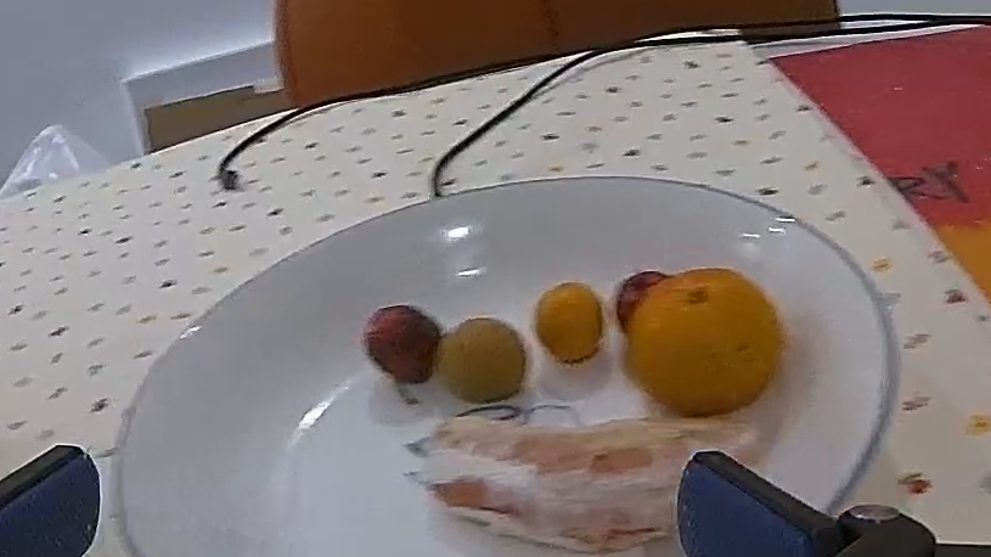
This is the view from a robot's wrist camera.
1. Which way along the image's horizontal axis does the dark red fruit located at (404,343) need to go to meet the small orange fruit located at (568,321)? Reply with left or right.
right
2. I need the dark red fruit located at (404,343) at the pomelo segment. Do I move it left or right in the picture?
right
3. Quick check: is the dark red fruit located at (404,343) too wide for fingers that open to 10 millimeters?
yes
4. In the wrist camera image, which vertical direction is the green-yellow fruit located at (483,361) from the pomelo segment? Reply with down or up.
up
